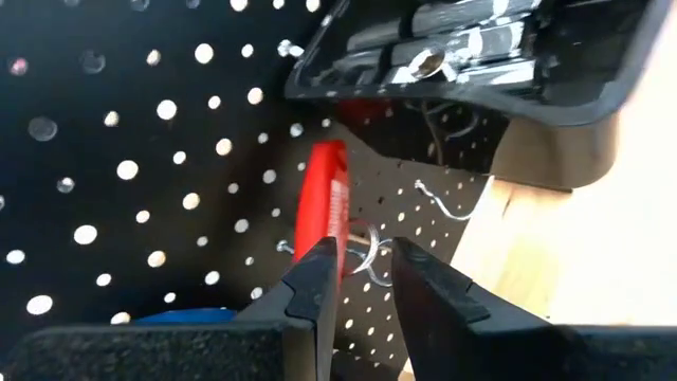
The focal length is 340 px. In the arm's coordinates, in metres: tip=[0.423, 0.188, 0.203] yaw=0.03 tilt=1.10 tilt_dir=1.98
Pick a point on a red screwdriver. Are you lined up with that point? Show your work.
Red screwdriver: pixel (321, 201)
Going straight down, the gripper lands at: (520, 356)
Error right in the picture ≈ -0.016 m
Error up in the picture ≈ 0.023 m
Picture right, in the arm's axes = (cos(yaw), sin(yaw)) = (cos(0.03), sin(0.03)) = (1.000, 0.030)
Picture up, in the arm's axes = (-sin(yaw), cos(yaw)) = (-0.030, 1.000)
Move = error right · picture right + error up · picture up = -0.016 · (1.000, 0.030) + 0.023 · (-0.030, 1.000) = (-0.017, 0.023) m
Goal = tip + move = (0.423, 0.188) + (-0.017, 0.023) = (0.406, 0.211) m
Length of the move = √((-0.017)² + 0.023²) = 0.029 m
Lined up (within 0.02 m)? 0.029 ≥ 0.02, so no
